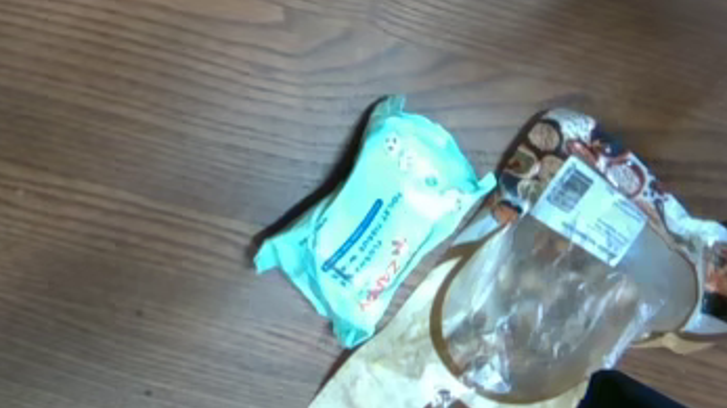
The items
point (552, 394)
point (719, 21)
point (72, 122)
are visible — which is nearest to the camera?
point (72, 122)

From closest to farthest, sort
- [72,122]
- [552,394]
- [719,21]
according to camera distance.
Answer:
1. [72,122]
2. [552,394]
3. [719,21]

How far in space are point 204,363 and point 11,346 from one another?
0.349ft

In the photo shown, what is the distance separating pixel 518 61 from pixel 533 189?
3.04 inches

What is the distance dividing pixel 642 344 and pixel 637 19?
18.8 centimetres

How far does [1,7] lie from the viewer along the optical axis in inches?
13.49

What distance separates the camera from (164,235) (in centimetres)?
36.8

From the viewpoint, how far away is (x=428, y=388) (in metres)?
0.375

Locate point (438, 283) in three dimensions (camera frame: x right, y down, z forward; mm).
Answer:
(40, 44, 401)

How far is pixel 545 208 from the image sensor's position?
1.263ft

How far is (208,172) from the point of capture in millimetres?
372

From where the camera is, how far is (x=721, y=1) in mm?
439

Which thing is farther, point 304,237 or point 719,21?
point 719,21

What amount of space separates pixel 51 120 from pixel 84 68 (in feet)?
0.113

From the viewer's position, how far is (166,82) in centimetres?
36.5

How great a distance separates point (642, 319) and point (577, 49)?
0.512 ft

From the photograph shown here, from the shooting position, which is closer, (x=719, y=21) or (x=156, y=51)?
(x=156, y=51)

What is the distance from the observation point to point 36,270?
1.160ft

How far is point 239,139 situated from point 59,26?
0.118 metres

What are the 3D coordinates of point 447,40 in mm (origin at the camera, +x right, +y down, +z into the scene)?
(47, -95, 401)

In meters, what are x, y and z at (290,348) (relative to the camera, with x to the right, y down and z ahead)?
(-0.042, 0.081, 0.386)

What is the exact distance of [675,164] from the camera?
1.429ft
